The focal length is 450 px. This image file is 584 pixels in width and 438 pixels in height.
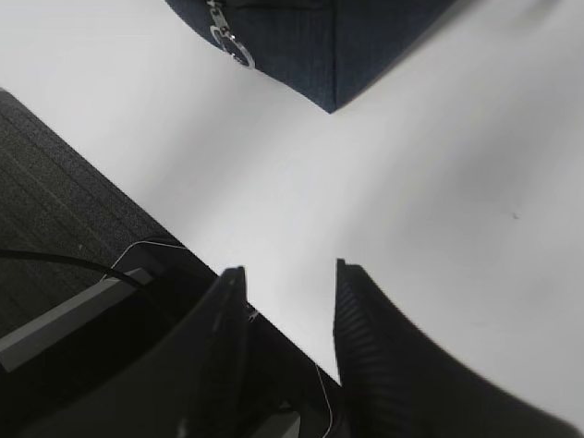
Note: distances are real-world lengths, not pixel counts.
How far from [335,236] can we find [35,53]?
0.849 ft

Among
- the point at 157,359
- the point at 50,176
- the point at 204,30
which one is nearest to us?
the point at 157,359

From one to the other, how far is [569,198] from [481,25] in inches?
4.76

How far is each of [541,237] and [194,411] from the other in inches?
10.25

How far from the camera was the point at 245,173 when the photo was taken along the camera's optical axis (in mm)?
300

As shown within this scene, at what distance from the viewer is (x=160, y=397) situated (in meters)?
0.066

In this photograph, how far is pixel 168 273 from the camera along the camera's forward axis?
42.92 inches

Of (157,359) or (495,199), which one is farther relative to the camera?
(495,199)

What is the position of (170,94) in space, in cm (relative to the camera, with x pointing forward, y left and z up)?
(31.4, 8.4, 8.7)

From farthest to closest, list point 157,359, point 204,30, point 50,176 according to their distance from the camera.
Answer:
point 50,176 → point 204,30 → point 157,359

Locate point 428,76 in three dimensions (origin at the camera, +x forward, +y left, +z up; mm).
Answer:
(289, -88, 92)

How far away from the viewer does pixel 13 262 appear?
1183 millimetres

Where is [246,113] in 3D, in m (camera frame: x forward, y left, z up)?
(0.305, 0.031, 0.072)

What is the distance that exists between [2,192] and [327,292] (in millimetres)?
1226

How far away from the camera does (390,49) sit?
249mm

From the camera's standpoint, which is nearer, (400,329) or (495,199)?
(400,329)

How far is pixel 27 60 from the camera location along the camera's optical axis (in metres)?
0.334

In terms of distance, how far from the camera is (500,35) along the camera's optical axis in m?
0.285

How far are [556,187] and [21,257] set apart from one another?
36.1 centimetres

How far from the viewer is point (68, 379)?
63.0 centimetres

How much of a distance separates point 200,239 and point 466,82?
0.650ft

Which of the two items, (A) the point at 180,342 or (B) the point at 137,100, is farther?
(B) the point at 137,100

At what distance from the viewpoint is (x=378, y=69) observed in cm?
26.6
